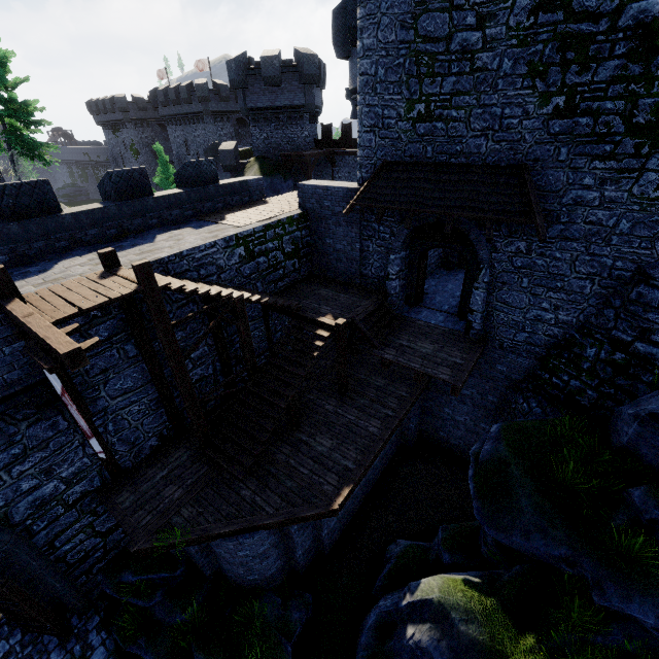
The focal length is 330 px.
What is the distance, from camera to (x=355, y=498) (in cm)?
1254

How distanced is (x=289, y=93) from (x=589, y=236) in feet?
83.1

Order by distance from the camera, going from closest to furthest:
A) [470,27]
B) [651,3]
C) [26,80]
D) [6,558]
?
[651,3] < [470,27] < [6,558] < [26,80]

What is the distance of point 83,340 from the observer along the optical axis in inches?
330

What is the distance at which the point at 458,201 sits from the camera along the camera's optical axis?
972 cm

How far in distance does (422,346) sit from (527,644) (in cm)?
768

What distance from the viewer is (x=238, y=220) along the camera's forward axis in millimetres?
12594

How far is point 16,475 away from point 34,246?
6.35m

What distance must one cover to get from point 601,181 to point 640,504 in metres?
7.49

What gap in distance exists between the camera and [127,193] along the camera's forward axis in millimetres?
11547

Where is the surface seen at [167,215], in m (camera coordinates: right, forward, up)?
(-6.21, 12.62, 4.36)

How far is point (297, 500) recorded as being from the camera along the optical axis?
937 centimetres

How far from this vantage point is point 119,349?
361 inches

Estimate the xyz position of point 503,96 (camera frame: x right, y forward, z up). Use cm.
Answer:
(448, 852, 603)

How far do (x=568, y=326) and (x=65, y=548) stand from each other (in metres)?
16.3

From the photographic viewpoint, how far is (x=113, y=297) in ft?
22.6

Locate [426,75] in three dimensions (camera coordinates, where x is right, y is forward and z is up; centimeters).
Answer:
(274, 929, 716)

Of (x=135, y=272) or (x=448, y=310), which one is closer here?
(x=135, y=272)

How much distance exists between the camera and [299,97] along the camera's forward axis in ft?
84.6

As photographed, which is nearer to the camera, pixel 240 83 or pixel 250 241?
pixel 250 241

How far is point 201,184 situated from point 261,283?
5.05 metres

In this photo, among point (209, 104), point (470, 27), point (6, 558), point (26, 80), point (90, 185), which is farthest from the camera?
point (90, 185)

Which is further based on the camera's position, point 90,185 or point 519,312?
point 90,185
